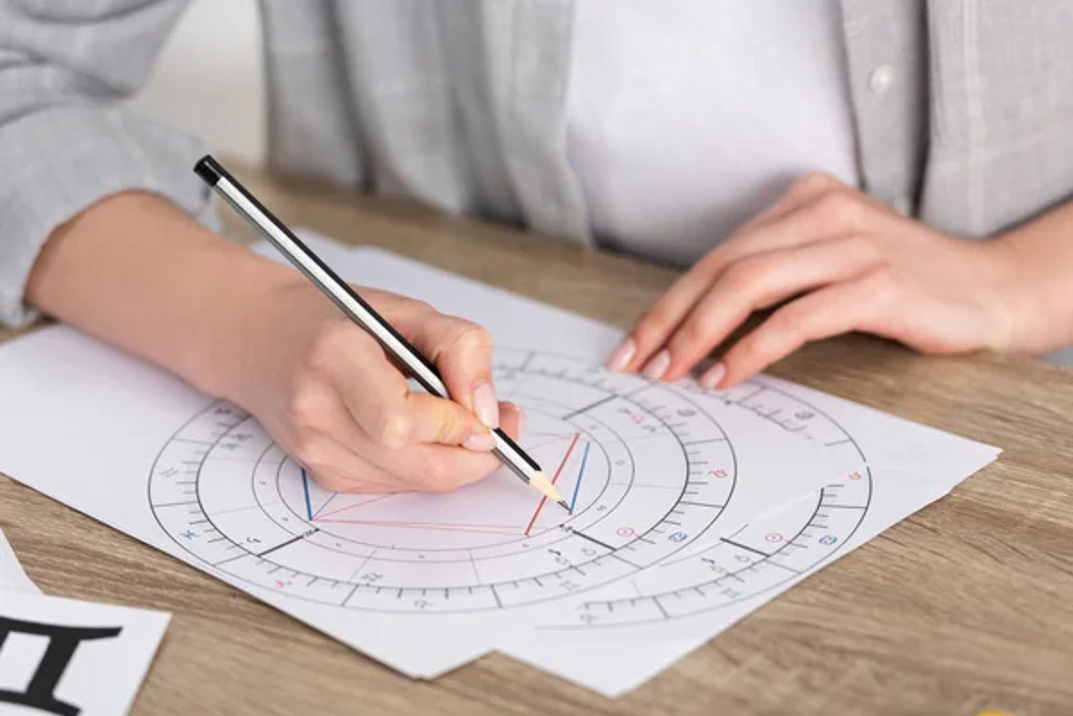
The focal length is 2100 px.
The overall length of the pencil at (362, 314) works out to 16 cm.
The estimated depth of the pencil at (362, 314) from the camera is 66 cm.
